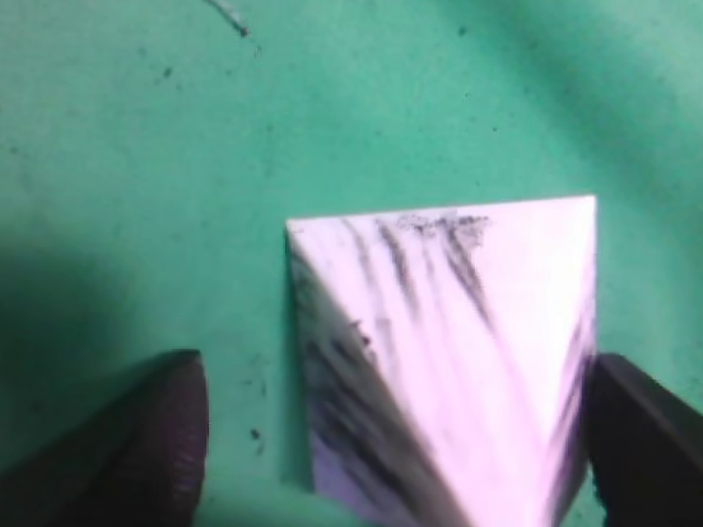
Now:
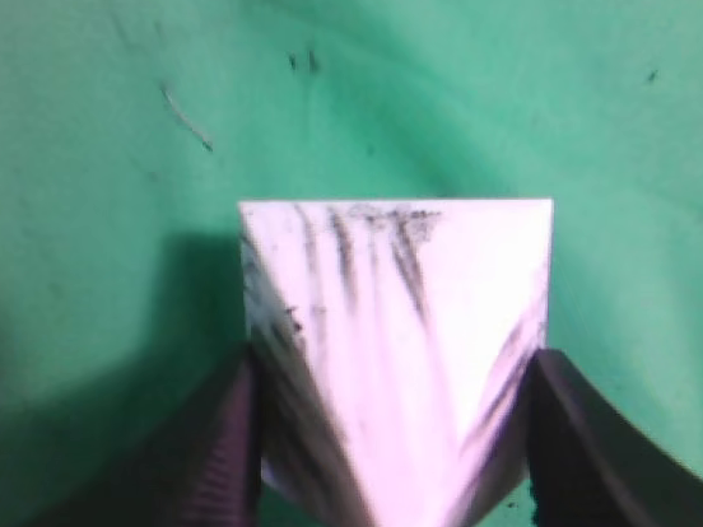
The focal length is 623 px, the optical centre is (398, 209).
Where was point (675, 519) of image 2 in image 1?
on the gripper
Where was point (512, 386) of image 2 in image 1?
moved
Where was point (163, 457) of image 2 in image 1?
on the gripper
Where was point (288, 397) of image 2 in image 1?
moved
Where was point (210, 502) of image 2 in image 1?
on the gripper
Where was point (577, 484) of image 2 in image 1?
on the gripper
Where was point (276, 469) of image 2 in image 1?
on the gripper
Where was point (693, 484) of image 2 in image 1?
on the gripper
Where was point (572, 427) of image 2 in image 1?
on the gripper
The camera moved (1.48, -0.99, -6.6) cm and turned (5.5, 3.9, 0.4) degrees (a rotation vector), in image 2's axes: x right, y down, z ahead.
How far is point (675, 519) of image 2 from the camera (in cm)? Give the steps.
In image 1: it moves with the camera, so can't triangulate
Estimated depth ≈ 6.7 cm
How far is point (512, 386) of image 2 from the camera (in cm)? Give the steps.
In image 1: it moved, so can't triangulate
Estimated depth ≈ 10.9 cm
